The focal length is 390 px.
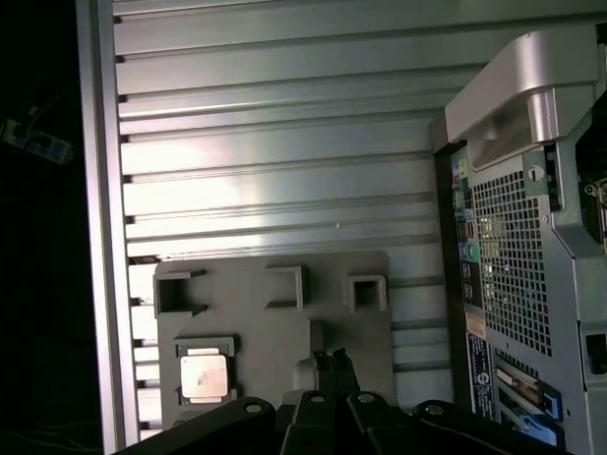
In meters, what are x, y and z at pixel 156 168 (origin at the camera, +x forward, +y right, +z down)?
(0.377, -0.142, -0.057)

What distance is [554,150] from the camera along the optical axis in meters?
0.215

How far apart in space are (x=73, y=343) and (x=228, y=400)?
3.554 ft

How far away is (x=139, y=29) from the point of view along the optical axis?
0.383 meters

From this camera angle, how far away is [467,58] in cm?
36.7

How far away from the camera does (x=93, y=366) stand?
1.190 meters

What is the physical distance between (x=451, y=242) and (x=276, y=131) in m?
0.191

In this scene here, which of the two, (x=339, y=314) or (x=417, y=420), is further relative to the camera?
(x=339, y=314)

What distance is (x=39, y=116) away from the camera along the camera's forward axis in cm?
121.6

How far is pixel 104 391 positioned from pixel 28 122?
3.905 ft

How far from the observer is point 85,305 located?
119.3 centimetres

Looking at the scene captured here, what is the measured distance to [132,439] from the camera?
368 millimetres

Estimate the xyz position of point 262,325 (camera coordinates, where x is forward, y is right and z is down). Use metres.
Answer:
(0.361, -0.038, 0.091)

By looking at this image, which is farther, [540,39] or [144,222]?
[144,222]

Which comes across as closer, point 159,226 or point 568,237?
point 568,237

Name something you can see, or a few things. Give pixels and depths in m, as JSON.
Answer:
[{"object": "open computer case", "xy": [524, 246], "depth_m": 0.243}, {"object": "grey fixture plate", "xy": [273, 329], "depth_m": 0.361}, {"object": "cpu", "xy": [206, 376], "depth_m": 0.347}]

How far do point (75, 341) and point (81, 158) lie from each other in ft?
1.873

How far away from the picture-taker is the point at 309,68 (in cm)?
37.4
